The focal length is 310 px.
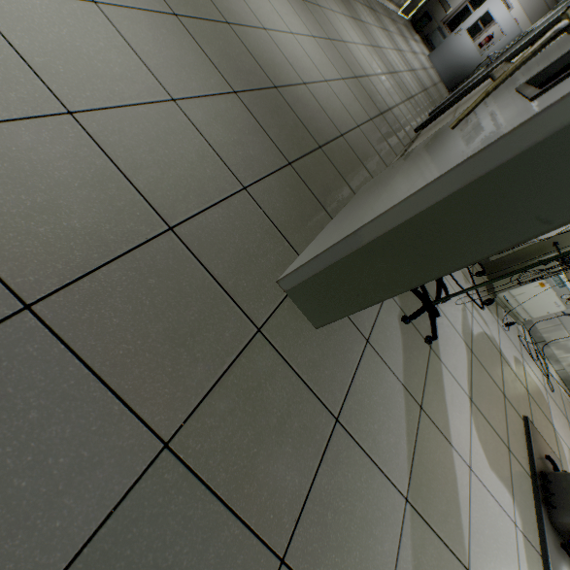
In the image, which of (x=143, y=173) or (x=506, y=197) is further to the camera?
(x=143, y=173)

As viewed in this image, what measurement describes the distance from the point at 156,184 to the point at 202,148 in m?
0.37

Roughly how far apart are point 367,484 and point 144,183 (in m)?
1.45

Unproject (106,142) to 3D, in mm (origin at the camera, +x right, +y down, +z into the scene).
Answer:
(-636, -507, 1096)

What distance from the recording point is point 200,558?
2.59 feet

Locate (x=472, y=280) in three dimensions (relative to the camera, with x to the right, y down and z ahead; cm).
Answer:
(199, -5, 334)

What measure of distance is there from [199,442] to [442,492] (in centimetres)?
134

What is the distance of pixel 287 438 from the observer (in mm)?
1099

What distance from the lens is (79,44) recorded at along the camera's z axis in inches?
46.9

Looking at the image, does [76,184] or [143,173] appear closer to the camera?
[76,184]

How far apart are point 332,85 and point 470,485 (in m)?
3.28

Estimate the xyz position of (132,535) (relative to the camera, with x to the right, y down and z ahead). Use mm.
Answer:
(-357, 585, 722)

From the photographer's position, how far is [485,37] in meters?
11.1

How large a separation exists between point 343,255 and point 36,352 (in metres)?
0.95

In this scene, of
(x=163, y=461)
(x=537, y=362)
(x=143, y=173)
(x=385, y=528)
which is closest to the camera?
(x=163, y=461)

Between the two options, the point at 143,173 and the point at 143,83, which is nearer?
the point at 143,173

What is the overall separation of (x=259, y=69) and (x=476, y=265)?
10.4 feet

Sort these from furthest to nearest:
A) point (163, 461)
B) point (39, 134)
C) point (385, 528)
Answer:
point (385, 528) → point (39, 134) → point (163, 461)

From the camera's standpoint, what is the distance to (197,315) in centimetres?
106

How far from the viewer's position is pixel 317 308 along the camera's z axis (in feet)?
4.43

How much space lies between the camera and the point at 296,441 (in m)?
1.12

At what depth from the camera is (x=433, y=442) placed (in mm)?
1673

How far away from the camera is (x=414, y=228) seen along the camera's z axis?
0.99m
